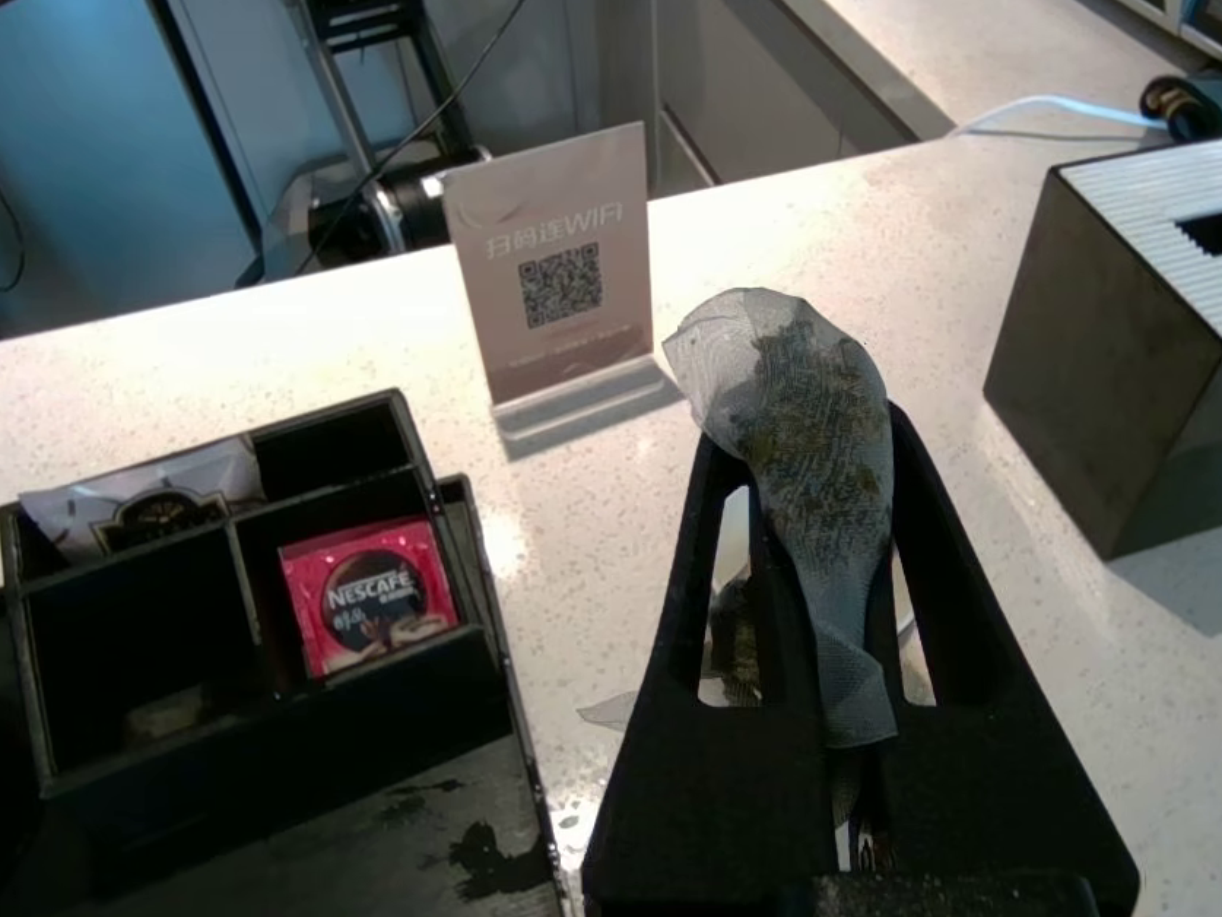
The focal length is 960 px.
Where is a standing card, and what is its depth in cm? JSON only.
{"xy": [556, 275], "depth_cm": 50.1}
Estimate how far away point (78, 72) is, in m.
1.558
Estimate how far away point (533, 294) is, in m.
0.503
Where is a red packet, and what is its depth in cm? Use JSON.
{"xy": [367, 611], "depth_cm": 41.4}
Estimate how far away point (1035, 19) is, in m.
0.863
